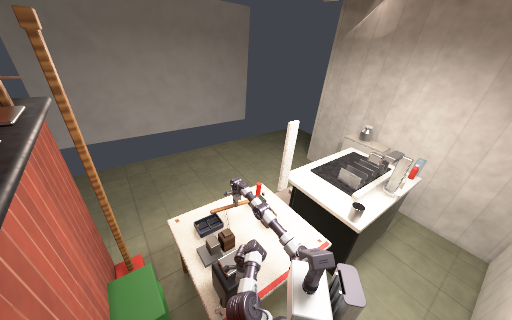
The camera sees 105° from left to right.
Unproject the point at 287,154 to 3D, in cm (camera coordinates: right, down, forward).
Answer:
(28.9, -5.0, 183.0)

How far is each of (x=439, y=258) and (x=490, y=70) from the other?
216.3 centimetres

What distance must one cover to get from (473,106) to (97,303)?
12.226ft

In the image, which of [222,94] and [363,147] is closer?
[363,147]

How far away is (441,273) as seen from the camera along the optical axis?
227.0 centimetres

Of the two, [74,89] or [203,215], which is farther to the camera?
[74,89]

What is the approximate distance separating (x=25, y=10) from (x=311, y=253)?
1547 millimetres

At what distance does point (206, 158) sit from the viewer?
13.335 feet

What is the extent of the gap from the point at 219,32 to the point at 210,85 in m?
1.218

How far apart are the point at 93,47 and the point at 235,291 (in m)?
4.660

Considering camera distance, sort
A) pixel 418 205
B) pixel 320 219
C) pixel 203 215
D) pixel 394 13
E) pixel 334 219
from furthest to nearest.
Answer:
pixel 418 205
pixel 394 13
pixel 320 219
pixel 334 219
pixel 203 215

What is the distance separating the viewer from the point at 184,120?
5186mm

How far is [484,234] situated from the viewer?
7.852 feet

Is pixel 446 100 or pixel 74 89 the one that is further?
pixel 74 89

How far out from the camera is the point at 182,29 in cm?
426.8

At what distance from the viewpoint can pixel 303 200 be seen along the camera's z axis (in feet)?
7.208

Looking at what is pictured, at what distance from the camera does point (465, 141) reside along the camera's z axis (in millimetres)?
2328

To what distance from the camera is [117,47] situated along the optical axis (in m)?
3.784

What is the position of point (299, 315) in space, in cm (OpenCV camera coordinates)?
(18.1, 64.8, 83.3)

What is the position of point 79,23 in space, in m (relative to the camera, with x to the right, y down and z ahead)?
(-2.975, -2.301, 3.366)

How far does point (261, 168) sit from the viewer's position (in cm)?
389.2

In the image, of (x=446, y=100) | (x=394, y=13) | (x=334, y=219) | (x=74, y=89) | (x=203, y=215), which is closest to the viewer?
(x=203, y=215)

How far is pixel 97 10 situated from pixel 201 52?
1.918m
